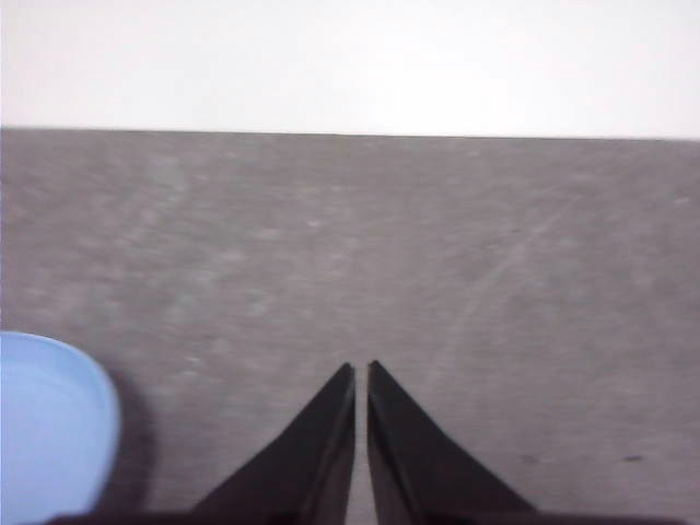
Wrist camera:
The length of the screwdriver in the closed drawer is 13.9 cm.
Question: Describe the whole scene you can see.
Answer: A mottled grey-brown surface fills most of the view, with a plain white area beyond its far edge. A smooth, rounded light blue object is partly visible at the lower left. Two dark gripper fingers reach in from the bottom, close together and holding nothing.

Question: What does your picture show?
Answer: It shows a mostly bare grey-brown surface with part of a light blue, round-edged object on the left and dark gripper fingers at the bottom.

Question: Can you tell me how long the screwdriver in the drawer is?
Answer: The screwdriver is 13.9 cm long.

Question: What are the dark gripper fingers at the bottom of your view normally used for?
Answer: They are normally used for grasping and holding objects.

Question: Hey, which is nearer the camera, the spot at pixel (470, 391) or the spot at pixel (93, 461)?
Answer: The spot at pixel (93, 461).

